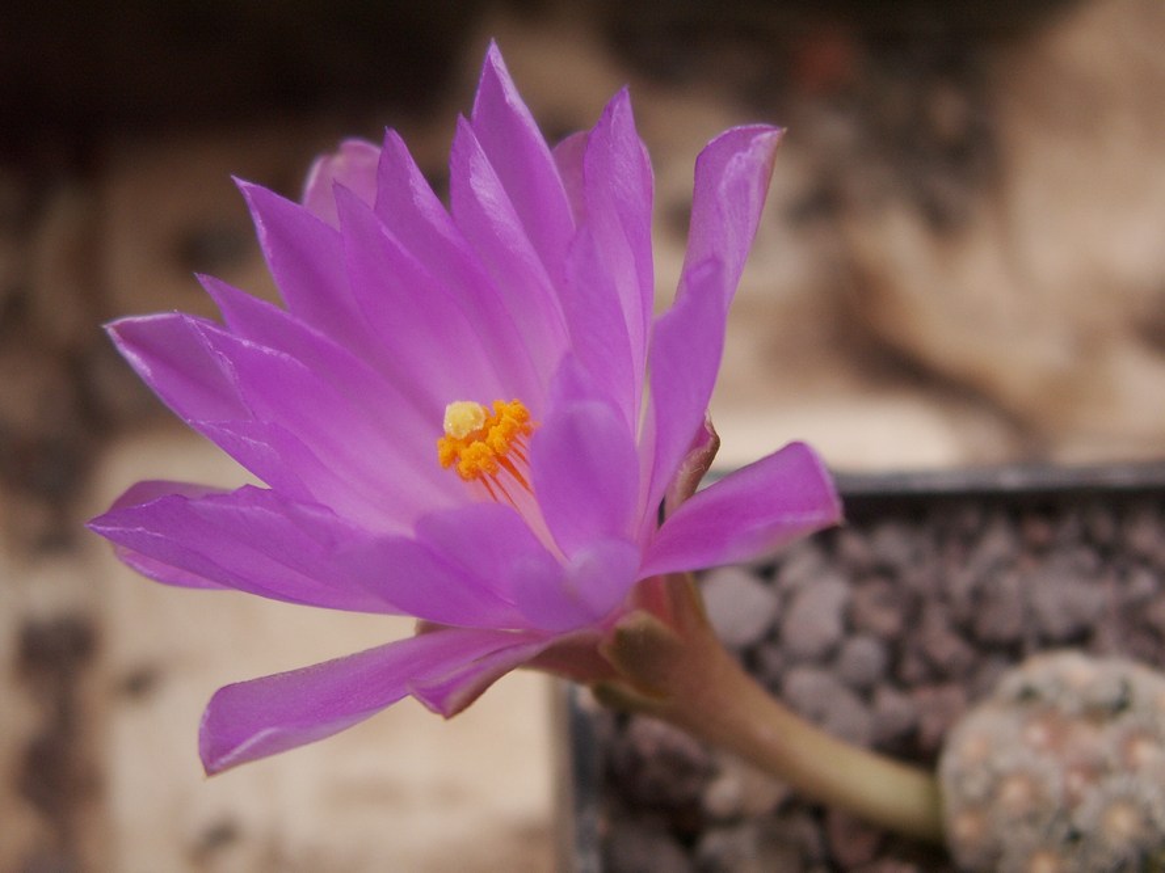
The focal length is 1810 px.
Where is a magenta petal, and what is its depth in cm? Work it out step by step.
Position in the image: (332, 694)
Edge pixels: (198, 743), (529, 639)
Span in the image = √((529 - 198)² + (743 - 639)²) = 347 px
Actual span ≈ 1.6 cm
Depth = focal length · actual span / span in the image = 1810 · 1.6 / 347 = 8.3 cm
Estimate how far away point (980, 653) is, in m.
0.123
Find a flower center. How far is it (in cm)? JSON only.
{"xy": [487, 443], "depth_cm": 9.0}
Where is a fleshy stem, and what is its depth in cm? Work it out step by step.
Position in the image: (749, 715)
Edge pixels: (615, 625), (941, 838)
Span in the image = √((941 - 615)² + (838 - 625)²) = 389 px
Actual span ≈ 2.1 cm
Depth = focal length · actual span / span in the image = 1810 · 2.1 / 389 = 9.8 cm
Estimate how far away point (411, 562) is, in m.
0.079
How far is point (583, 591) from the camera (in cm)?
7.8
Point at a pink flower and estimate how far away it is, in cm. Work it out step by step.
Position in the image: (458, 414)
Edge pixels: (201, 734), (778, 136)
Span in the image = √((778 - 201)² + (734 - 136)²) = 831 px
Actual span ≈ 3.9 cm
Depth = focal length · actual span / span in the image = 1810 · 3.9 / 831 = 8.5 cm
